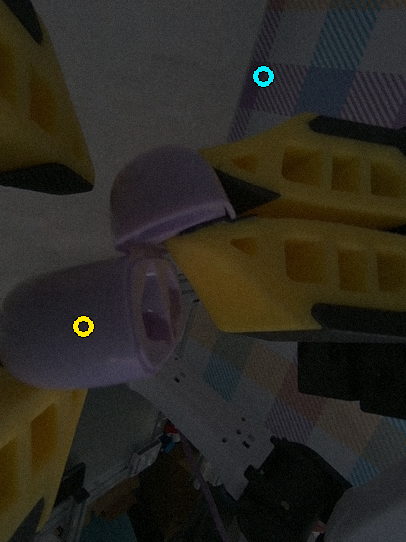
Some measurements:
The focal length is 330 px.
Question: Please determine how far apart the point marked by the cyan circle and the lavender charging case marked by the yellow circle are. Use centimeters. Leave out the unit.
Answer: 72.1

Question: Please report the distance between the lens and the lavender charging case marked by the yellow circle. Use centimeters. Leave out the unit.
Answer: 5.4

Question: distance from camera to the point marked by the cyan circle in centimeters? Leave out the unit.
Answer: 64.9

